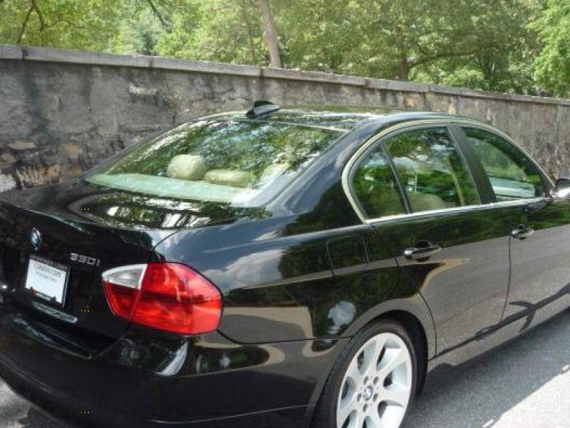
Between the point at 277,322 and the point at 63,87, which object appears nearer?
the point at 277,322

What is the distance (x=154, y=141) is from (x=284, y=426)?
68.6 inches

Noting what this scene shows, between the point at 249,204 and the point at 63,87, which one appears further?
the point at 63,87

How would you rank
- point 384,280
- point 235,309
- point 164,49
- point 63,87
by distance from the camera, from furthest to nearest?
point 164,49, point 63,87, point 384,280, point 235,309

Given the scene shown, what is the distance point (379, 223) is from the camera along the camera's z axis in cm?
260

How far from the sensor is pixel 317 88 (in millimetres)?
7901

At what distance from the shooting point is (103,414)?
2.08 metres

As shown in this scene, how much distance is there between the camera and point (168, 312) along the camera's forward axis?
79.1 inches

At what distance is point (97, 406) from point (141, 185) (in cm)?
100

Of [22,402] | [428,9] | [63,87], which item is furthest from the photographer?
[428,9]

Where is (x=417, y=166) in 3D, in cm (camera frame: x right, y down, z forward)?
(66, -24, 304)

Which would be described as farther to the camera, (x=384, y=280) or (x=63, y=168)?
(x=63, y=168)

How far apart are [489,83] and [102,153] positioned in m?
29.3

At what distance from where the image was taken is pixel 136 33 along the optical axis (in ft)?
189

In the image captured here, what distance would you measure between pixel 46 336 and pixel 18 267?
0.36 m

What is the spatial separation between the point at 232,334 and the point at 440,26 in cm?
2523

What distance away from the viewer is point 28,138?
5003 millimetres

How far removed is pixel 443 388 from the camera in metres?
3.36

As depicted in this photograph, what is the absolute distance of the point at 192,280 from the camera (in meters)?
2.01

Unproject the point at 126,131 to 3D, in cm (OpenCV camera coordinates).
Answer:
(-148, -77, 573)

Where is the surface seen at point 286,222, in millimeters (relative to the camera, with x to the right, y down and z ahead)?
(4, 32, 2295)

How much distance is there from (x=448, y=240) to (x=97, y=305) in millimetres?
1642

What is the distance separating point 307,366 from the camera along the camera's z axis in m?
2.23
